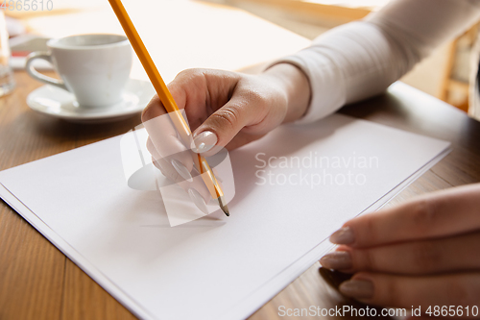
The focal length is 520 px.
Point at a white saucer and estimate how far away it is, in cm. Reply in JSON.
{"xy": [88, 114], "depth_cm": 56.4}
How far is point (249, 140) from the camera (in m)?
0.536
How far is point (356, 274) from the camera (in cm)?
34.8
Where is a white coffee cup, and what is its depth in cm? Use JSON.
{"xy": [87, 66], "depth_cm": 55.9}
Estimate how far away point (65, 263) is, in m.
0.370
